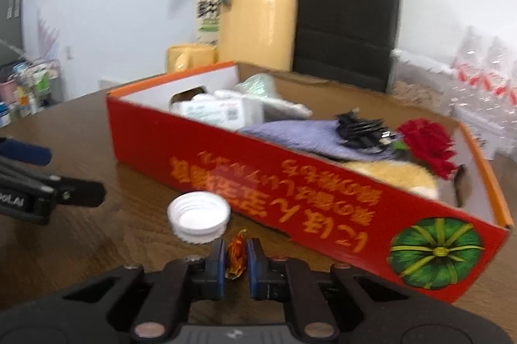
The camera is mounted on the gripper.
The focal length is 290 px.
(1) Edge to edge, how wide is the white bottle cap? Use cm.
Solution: Around 4.1 centimeters.
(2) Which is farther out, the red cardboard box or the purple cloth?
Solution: The purple cloth.
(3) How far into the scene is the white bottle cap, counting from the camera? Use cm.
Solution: Around 19.6 centimeters.
